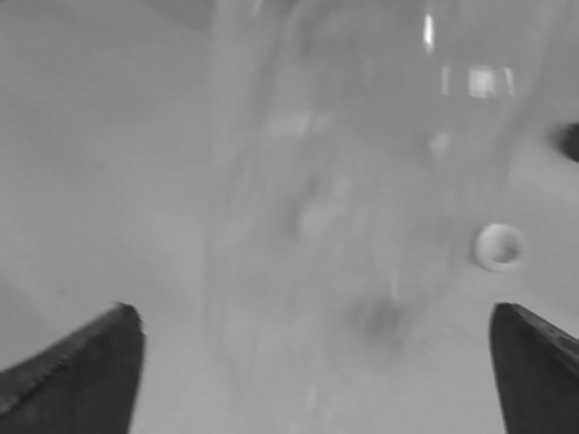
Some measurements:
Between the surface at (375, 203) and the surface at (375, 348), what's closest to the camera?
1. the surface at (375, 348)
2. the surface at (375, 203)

1

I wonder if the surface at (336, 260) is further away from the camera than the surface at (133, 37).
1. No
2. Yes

1

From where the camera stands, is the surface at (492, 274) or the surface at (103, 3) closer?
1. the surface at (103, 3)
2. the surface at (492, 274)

2

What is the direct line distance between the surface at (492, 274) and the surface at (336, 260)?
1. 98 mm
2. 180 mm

1

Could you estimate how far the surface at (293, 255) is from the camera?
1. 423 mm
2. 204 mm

1

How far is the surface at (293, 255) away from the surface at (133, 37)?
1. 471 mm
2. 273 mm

2

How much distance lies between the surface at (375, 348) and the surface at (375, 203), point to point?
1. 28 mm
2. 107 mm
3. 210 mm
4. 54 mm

2

